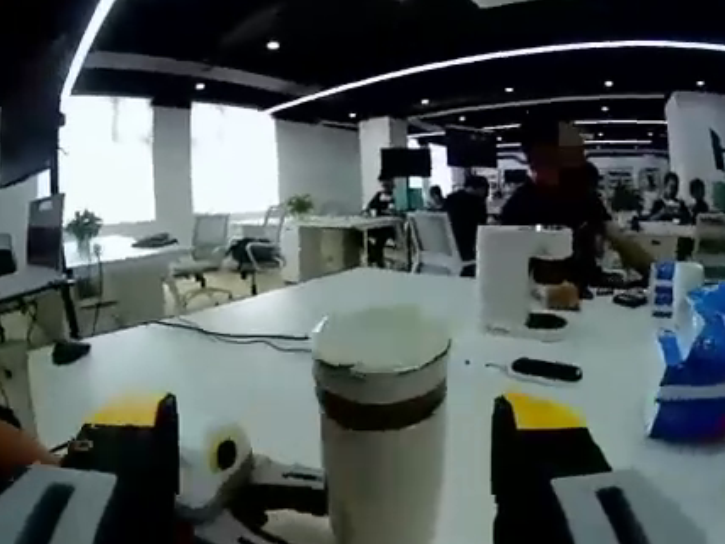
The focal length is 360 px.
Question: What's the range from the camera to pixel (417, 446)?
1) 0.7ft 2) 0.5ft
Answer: 2

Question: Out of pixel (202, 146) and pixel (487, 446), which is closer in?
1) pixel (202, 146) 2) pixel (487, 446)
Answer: 2

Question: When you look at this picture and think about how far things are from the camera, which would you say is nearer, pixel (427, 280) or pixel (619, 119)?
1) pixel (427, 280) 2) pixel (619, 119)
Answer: 1

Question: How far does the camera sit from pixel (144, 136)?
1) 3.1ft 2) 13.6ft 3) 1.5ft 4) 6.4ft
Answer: 2

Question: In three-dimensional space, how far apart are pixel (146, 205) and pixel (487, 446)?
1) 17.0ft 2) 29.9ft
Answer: 1

